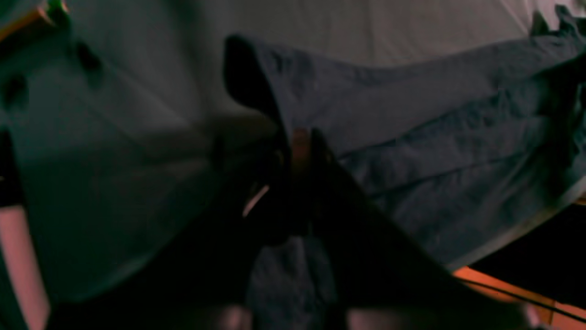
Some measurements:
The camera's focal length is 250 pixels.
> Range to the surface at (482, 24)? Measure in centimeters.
26.7
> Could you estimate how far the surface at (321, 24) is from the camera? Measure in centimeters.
19.4
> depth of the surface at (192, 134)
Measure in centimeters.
16.2
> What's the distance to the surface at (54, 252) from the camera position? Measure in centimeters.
13.6
